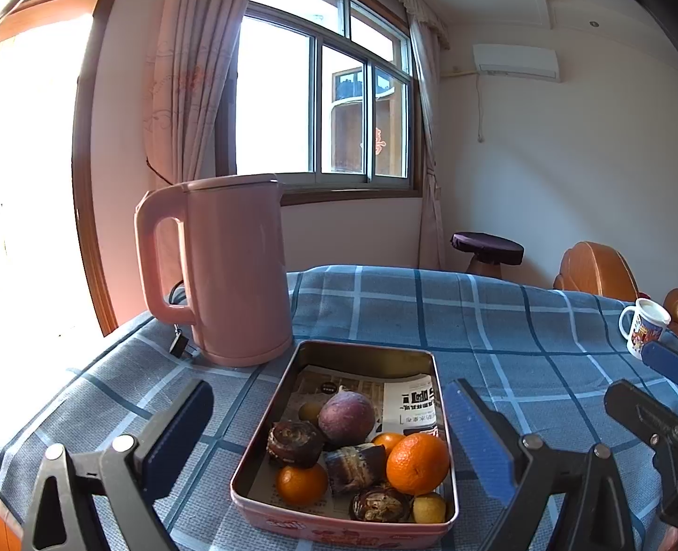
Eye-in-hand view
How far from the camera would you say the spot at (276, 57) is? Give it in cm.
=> In camera coordinates, the spot at (276, 57) has a depth of 111.5 centimetres.
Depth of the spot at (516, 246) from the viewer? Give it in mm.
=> From the viewpoint of this photo, the spot at (516, 246) is 1912 millimetres away.
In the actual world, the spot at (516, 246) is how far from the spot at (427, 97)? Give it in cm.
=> The Euclidean distance from the spot at (516, 246) to the spot at (427, 97) measures 138.5 centimetres.
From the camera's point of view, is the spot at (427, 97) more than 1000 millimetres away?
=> yep
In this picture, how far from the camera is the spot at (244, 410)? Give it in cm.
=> The spot at (244, 410) has a depth from the camera of 25.9 centimetres.
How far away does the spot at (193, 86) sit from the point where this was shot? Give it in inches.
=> Seen from the camera, the spot at (193, 86) lies at a depth of 27.9 inches.
